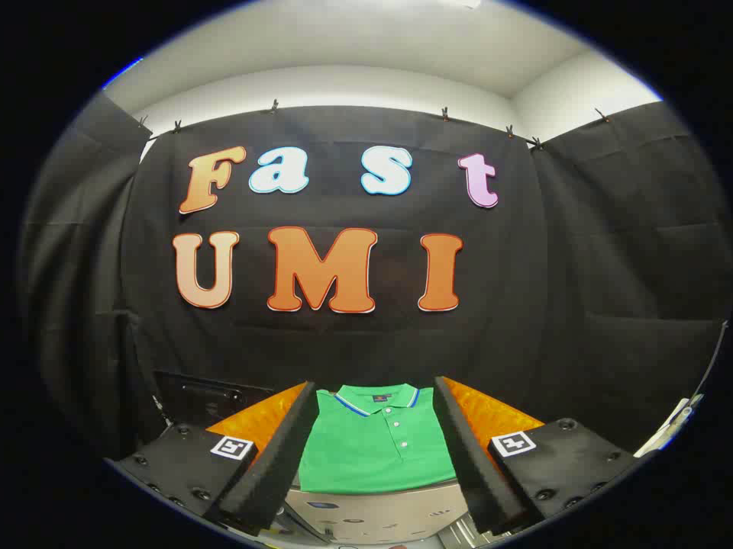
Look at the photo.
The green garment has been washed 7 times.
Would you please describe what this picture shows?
A fisheye view shows a two-jawed gripper in front of a green polo shirt, with colourful letters on a black cloth backdrop behind it.
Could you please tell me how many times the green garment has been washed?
The green garment has been washed 7 times.
distance camera pixel (571, 180)
In m, please.
roughly 0.840 metres
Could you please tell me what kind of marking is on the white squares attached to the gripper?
Black-and-white square marker patterns
From the camera, how far is the shirt seen at (374, 450)? In m, please.
roughly 0.311 metres
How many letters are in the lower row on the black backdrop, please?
Three letters
What distance is pixel (321, 290) from the camera at? In m, please.
roughly 0.856 metres
Tell me how far into the scene pixel (499, 276) sits, measured from the camera. In m, please.
roughly 0.943 metres
